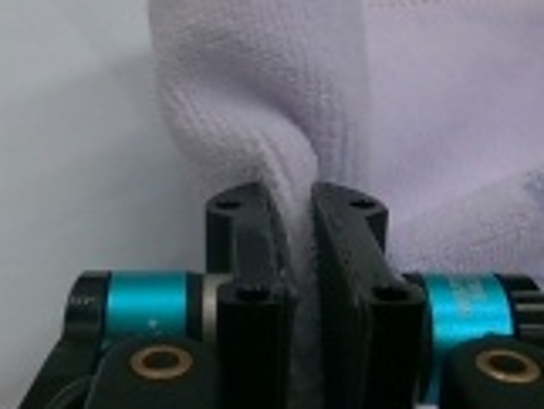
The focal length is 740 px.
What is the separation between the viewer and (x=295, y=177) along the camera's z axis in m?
0.104

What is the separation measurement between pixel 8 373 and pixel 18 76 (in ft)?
0.228

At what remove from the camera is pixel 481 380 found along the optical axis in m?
0.068

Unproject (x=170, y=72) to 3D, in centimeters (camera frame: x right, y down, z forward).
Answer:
(-1.6, -2.0, 11.2)

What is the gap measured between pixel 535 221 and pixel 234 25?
5.7 cm

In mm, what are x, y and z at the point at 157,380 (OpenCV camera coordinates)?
(-10, 16, 65)

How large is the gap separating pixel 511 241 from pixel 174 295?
0.062m

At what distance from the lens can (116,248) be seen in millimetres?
139

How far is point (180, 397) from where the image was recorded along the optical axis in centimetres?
6.3

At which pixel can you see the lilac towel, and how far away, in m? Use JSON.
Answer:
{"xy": [268, 25], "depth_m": 0.109}

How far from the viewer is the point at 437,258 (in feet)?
0.375

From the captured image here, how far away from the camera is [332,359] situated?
0.085m

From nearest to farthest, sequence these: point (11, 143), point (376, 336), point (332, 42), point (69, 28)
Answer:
point (376, 336)
point (332, 42)
point (11, 143)
point (69, 28)

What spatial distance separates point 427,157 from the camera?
14.5 centimetres

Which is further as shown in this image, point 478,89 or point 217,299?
point 478,89

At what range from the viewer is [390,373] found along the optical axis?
76 millimetres

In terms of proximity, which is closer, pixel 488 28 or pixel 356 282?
pixel 356 282

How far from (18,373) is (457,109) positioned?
102 millimetres
